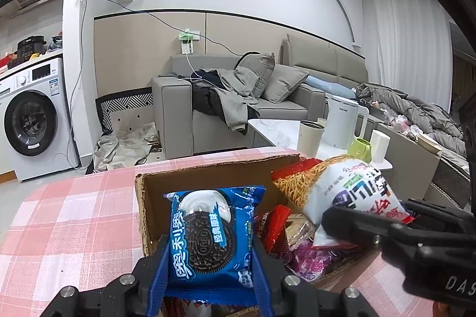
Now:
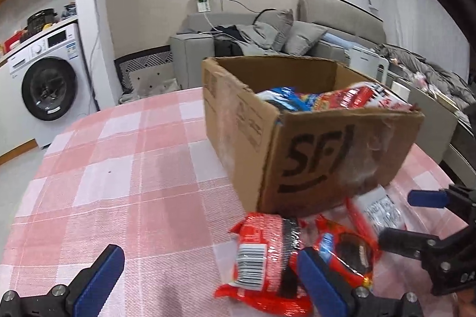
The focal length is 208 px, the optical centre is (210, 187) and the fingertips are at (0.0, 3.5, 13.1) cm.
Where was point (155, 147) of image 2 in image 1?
[102, 248]
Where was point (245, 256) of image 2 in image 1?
out of view
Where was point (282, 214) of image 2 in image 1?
out of view
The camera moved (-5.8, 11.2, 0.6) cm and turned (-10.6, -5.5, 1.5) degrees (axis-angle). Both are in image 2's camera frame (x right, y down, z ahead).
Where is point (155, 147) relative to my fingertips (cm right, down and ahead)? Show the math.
In image 1: (102, 248)
Lens distortion: too large to triangulate
Depth ≈ 32.5 cm
Right of the camera ≈ -8.9 cm
Down from the camera ≈ -6.5 cm
Offset = (right, down, depth) - fingertips = (-8.9, -6.5, 32.5) - (0.0, 3.5, 13.1) = (-8.9, -10.0, 19.4) cm
Between the fingers? no
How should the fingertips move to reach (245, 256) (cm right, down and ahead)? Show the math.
In image 1: out of view, so can't triangulate
Depth ≈ 13.4 cm
Right of the camera ≈ 2.4 cm
Down from the camera ≈ 4.7 cm
Offset = (right, down, depth) - fingertips = (2.4, 4.7, 13.4) - (0.0, 3.5, 13.1) = (2.4, 1.2, 0.3) cm
Between the fingers? maybe
